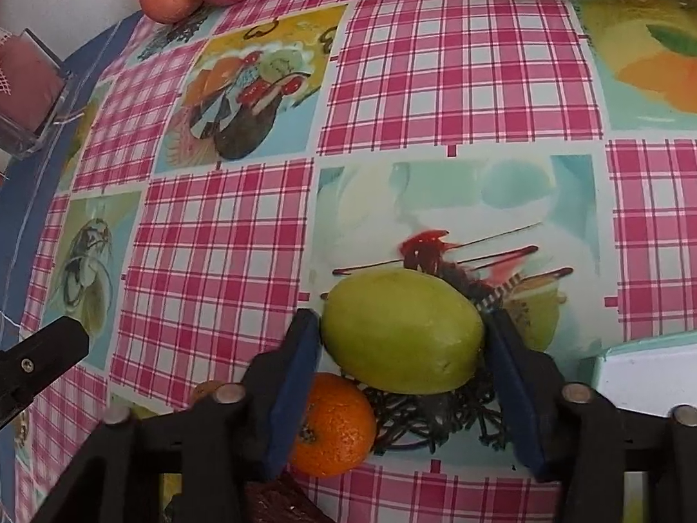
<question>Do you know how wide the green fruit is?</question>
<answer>I'd estimate 4.8 cm.</answer>
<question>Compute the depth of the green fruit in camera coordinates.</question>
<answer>Estimated at 10.4 cm.</answer>
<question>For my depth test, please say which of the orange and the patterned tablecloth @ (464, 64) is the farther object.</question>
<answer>The more distant is the patterned tablecloth.</answer>
